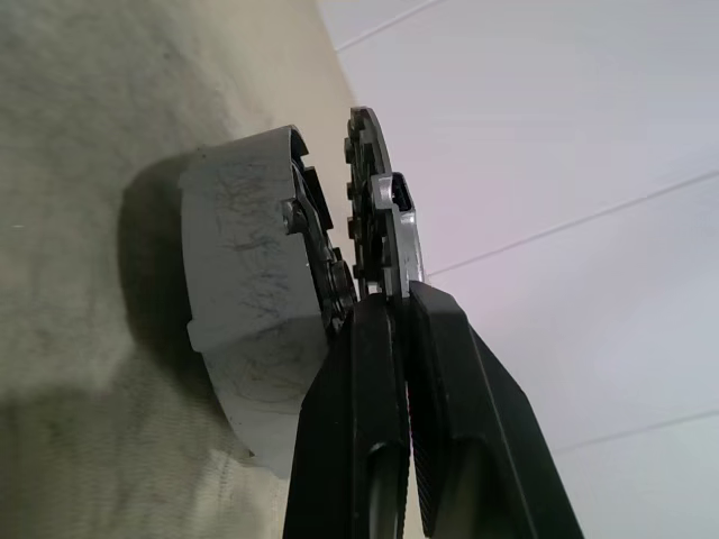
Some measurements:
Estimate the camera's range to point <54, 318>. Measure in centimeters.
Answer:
9.3 centimeters
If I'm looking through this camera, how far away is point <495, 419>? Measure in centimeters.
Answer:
6.1 centimeters
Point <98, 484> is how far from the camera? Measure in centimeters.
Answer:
9.1 centimeters
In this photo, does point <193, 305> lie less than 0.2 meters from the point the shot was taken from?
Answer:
yes
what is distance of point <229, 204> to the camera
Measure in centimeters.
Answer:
11.3 centimeters
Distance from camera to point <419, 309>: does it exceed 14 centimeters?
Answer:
no
